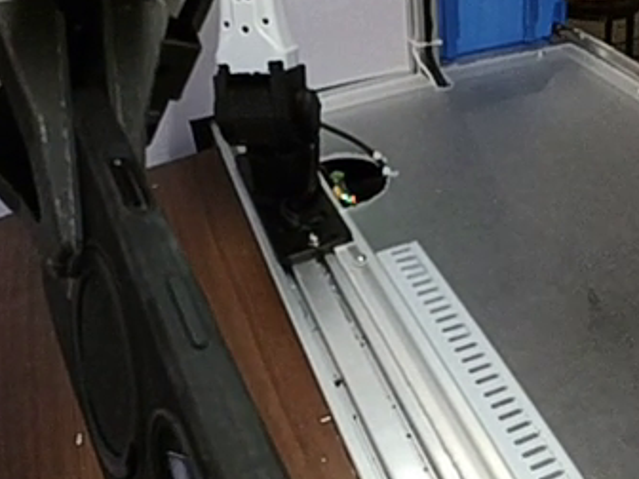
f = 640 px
Relative to the camera, the spot at pixel (584, 259) sits at a depth of 515 mm.
The spot at pixel (162, 331) sits 112 mm from the camera.
Along the camera's viewing axis, the spot at pixel (556, 42) is 877 mm out.
